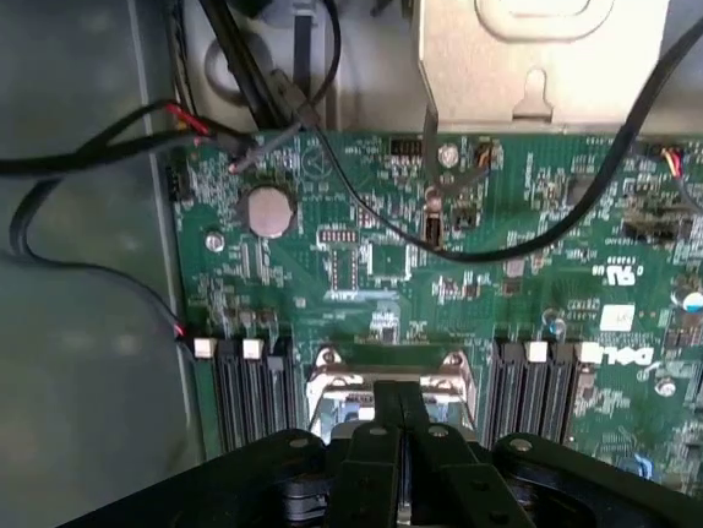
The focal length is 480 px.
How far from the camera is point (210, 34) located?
192 millimetres

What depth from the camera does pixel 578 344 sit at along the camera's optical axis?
0.625 feet

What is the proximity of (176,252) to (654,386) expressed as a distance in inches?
8.53

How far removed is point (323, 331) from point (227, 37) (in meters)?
0.123

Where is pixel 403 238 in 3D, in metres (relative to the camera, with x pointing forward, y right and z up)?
(0.191, 0.021, 0.010)

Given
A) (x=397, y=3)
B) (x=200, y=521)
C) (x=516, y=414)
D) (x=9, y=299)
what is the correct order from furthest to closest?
(x=516, y=414) → (x=397, y=3) → (x=9, y=299) → (x=200, y=521)

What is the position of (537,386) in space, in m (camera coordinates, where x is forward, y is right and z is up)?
(0.209, 0.081, -0.054)

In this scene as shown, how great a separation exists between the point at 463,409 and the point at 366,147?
0.400 ft

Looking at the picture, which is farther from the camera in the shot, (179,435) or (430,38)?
(179,435)

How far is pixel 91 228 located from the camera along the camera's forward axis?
147 mm

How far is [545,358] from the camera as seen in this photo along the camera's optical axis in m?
0.188

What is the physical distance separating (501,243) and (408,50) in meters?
0.084

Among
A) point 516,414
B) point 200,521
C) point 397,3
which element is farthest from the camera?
point 516,414

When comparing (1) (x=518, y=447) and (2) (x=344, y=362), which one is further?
(2) (x=344, y=362)

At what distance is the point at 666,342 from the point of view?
20.1cm

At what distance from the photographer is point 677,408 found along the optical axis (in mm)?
212

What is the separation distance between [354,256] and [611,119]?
0.386 ft

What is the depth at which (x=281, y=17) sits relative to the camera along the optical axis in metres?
0.187

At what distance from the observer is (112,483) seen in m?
0.163

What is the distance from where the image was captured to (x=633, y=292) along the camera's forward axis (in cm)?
19.6

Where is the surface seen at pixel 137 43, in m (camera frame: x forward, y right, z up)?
(0.171, -0.076, 0.078)

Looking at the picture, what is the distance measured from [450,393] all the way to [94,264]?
5.84 inches
